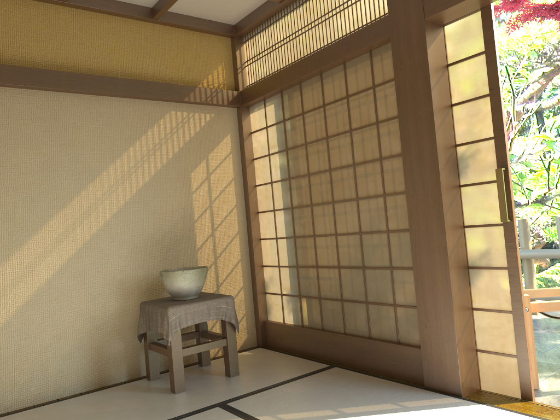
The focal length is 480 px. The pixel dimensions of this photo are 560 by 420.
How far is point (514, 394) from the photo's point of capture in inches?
109

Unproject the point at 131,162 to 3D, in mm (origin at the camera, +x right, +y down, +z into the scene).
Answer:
(-1199, -386, 3915)

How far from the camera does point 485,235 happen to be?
285cm

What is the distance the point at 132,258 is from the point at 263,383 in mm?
1429

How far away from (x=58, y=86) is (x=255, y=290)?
2346 mm

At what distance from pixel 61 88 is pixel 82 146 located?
441 mm

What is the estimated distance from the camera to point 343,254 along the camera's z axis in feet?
12.0

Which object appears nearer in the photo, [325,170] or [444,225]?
[444,225]

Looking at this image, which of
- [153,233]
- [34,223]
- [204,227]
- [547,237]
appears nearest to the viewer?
[34,223]

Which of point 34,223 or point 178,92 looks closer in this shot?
point 34,223

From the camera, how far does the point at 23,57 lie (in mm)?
3498

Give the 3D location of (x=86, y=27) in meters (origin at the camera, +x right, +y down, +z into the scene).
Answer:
(-1.51, -1.43, 3.79)

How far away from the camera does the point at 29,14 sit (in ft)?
11.6

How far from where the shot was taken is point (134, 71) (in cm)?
400

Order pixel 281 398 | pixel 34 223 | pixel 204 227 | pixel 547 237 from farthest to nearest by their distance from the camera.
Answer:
pixel 547 237
pixel 204 227
pixel 34 223
pixel 281 398

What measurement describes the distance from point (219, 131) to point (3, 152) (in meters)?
1.76

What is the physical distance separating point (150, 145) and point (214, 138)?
62cm

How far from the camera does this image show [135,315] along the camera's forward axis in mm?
3833

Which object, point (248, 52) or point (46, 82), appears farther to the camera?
point (248, 52)

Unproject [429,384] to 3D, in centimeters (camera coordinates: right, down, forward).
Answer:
(92, 107, 298)

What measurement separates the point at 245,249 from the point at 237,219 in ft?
0.97

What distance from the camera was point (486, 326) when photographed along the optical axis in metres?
2.88

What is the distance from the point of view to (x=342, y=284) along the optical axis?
3686 millimetres
